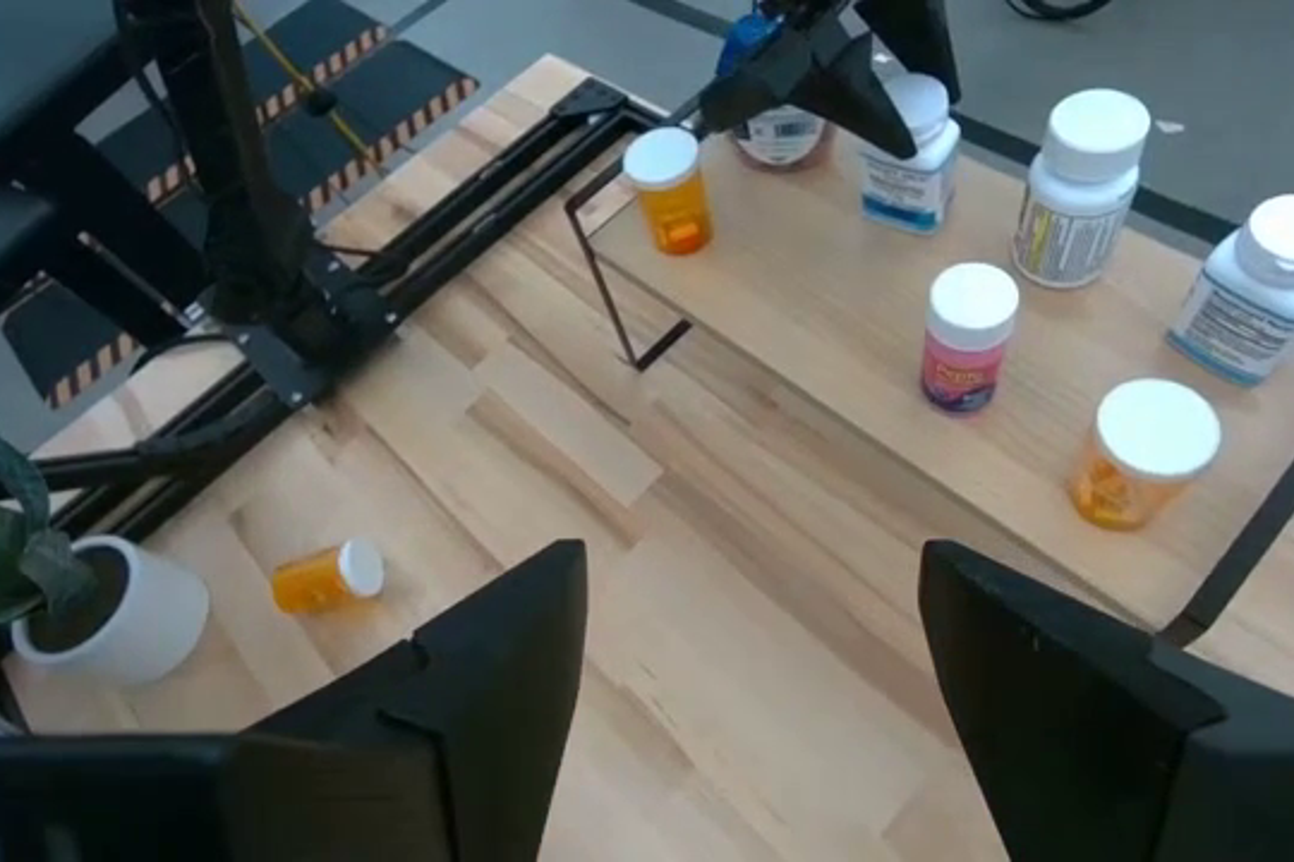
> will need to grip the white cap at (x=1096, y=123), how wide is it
~4.1cm
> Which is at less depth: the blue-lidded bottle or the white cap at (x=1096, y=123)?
the white cap
